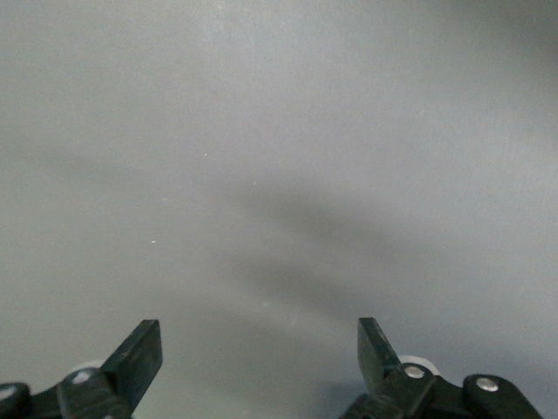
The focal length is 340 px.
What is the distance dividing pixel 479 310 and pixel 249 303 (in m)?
0.295

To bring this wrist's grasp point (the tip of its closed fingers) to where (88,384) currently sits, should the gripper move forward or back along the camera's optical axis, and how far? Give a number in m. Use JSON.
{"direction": "back", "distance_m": 0.063}

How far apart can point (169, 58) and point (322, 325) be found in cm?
35.8

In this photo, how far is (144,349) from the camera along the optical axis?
0.437 ft

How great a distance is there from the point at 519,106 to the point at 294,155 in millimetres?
245

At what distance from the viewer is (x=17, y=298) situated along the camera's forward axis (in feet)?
1.406

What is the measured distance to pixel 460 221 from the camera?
394 millimetres

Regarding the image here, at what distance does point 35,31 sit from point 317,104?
295mm

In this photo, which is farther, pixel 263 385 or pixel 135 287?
pixel 263 385

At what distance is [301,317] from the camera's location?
1.422 ft

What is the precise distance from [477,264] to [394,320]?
12.3 cm

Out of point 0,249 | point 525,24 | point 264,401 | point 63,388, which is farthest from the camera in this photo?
point 264,401

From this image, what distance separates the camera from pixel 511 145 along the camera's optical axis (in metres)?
0.368

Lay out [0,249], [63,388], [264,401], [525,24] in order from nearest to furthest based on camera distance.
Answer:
[63,388]
[525,24]
[0,249]
[264,401]

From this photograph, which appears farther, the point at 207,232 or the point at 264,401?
the point at 264,401

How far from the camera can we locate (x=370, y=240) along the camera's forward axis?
402 millimetres

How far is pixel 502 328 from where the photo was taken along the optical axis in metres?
0.437

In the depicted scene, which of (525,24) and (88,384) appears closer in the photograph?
(88,384)

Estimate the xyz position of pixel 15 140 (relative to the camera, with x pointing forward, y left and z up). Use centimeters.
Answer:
(37.0, 29.4, 8.1)

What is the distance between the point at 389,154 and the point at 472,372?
12.92 inches

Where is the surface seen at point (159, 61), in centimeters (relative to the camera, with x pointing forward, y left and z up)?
(34.6, 12.6, 15.6)

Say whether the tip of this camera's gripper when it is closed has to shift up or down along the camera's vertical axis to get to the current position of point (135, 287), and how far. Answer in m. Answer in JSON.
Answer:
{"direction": "down", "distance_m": 0.031}

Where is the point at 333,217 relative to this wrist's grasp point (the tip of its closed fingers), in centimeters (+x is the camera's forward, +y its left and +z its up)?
(23.0, -7.1, 5.7)

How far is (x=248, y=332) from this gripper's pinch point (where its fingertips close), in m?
0.293

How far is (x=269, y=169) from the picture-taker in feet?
1.241

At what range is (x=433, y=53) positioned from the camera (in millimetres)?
342

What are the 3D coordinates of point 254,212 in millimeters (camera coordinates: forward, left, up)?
(393, 32, 1)
